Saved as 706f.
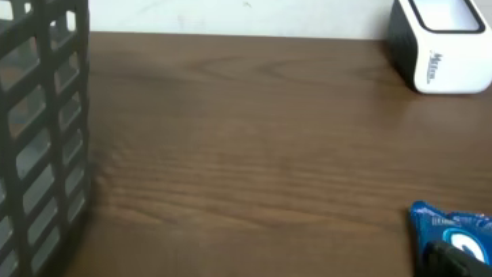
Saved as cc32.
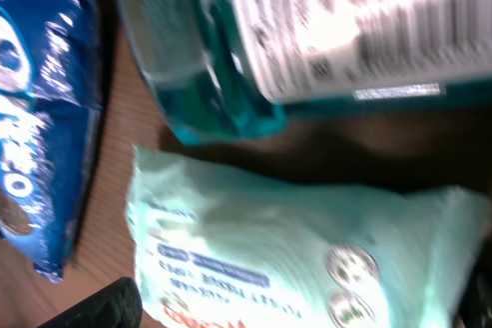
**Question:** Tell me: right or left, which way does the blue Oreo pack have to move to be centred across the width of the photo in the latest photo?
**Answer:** right

